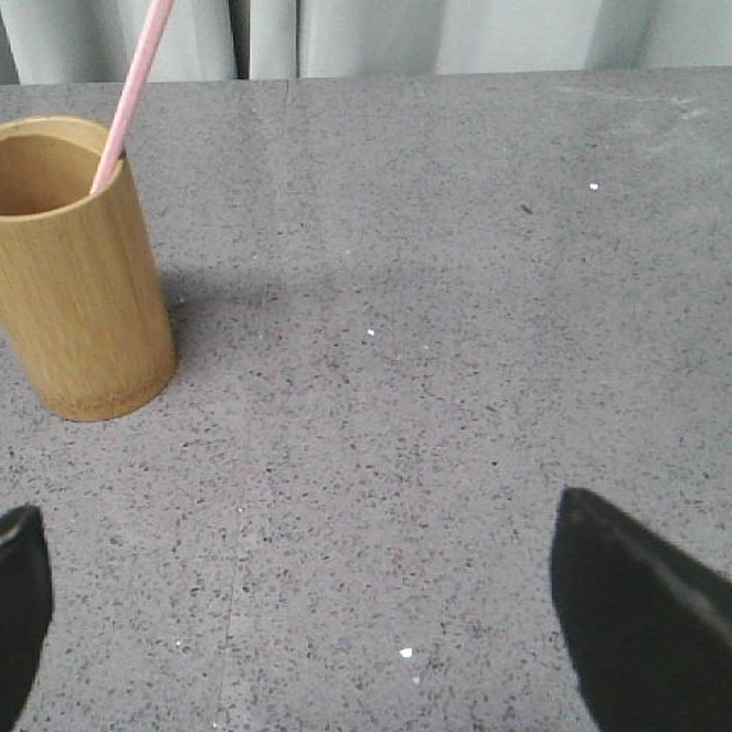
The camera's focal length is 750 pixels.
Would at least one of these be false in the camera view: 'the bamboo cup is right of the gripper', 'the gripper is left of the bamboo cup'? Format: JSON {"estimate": "yes"}
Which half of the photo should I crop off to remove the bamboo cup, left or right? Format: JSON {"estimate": "left"}
